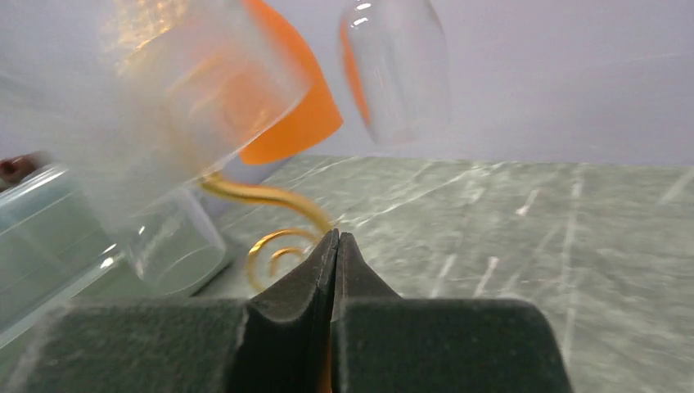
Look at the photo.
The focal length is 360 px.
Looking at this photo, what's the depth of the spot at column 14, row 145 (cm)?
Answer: 47.4
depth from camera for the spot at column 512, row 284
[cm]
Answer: 29.8
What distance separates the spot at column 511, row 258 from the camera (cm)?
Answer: 32.1
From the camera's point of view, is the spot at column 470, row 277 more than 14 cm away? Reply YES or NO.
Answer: YES
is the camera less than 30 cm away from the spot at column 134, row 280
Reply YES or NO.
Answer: NO
